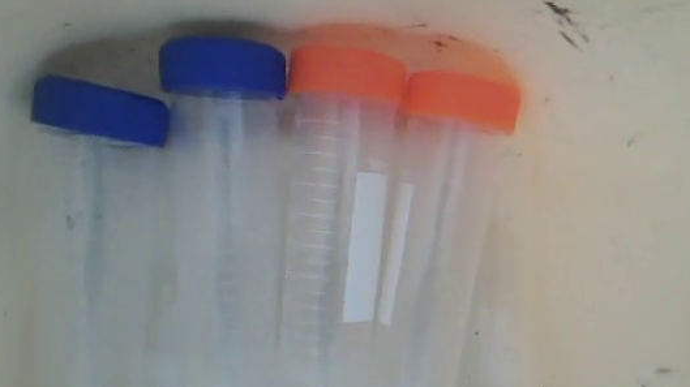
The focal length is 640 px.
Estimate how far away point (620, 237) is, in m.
0.163
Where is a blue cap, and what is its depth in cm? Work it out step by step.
Position in the image: (68, 104)
Opposite edges: (95, 136), (105, 86)
Span in the image = sqrt((105 - 95)^2 + (136 - 86)^2) = 51 px
Actual span: about 1.3 cm
Depth = focal length * actual span / span in the image = 640 * 1.3 / 51 = 16.3 cm
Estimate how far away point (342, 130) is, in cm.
20.5
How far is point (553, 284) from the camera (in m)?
0.208
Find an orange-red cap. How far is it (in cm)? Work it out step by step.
Position in the image: (483, 102)
Opposite edges: (408, 89), (518, 109)
Span in the image = sqrt((518 - 408)^2 + (109 - 89)^2) = 112 px
Actual span: about 3.3 cm
Depth = focal length * actual span / span in the image = 640 * 3.3 / 112 = 18.9 cm
